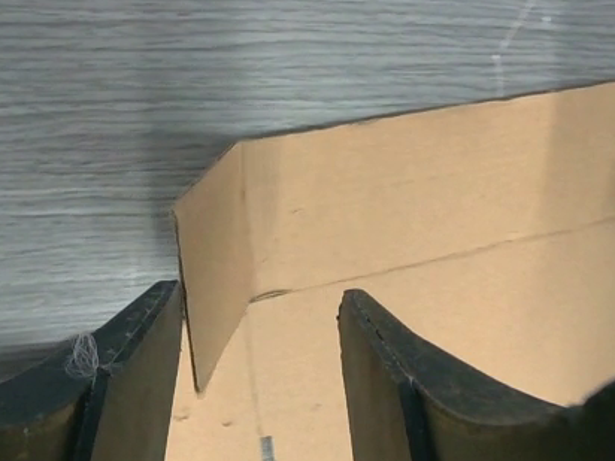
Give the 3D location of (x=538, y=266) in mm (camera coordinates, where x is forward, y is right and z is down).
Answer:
(256, 98, 15)

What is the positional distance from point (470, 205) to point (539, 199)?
3.3cm

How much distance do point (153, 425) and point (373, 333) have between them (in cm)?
4.6

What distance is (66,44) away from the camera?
164mm

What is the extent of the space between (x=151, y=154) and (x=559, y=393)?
22.4 cm

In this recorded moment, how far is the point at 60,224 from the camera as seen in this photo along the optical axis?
17.9 cm

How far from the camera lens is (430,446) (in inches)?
2.64

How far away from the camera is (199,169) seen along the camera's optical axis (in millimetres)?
190

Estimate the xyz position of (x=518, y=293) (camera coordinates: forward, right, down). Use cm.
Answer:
(25.7, 9.0, 2.7)

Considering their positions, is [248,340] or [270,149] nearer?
[270,149]

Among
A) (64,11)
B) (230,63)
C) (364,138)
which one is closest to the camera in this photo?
(64,11)

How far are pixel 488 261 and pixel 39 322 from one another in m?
0.17

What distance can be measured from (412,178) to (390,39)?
0.167 ft

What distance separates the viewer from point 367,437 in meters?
0.11

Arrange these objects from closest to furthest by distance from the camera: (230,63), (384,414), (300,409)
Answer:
1. (384,414)
2. (230,63)
3. (300,409)

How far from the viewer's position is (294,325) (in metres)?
0.22

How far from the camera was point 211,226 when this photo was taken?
164 mm

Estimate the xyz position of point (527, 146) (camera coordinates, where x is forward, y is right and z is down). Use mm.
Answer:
(234, 85, -33)

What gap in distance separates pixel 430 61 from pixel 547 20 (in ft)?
0.16

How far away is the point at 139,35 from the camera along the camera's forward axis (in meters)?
0.17

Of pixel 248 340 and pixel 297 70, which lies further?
pixel 248 340

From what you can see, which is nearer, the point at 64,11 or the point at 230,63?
the point at 64,11

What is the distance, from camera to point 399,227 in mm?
225
